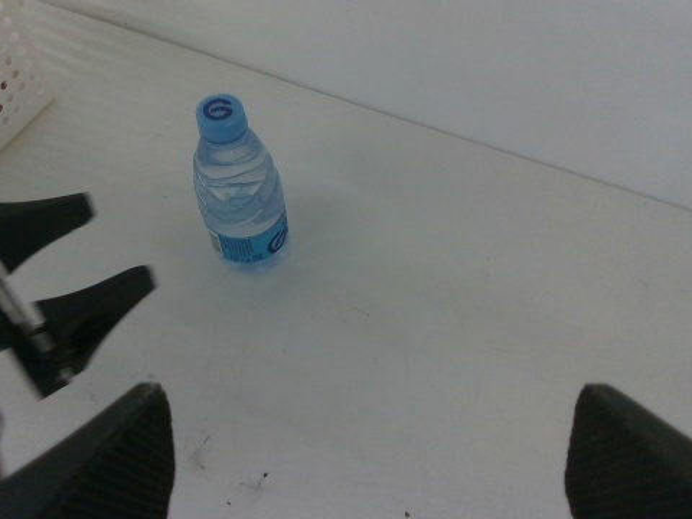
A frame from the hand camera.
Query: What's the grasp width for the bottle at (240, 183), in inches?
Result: around 2.4 in
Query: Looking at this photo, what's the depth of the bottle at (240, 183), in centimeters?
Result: around 46.2 cm
